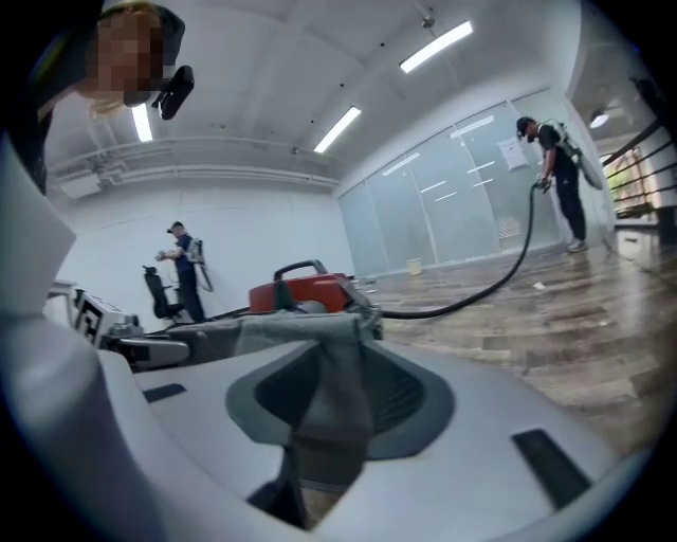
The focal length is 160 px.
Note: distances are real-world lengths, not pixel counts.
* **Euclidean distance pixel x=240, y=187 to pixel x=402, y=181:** 3.45 m
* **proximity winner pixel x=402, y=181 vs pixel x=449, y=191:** pixel x=449, y=191
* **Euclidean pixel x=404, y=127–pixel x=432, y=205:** 1.75 m
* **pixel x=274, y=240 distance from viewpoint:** 3.31 m
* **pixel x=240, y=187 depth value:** 2.96 m
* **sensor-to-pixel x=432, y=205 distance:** 2.58 m
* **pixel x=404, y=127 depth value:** 2.49 m
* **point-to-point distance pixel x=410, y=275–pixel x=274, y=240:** 2.84 m
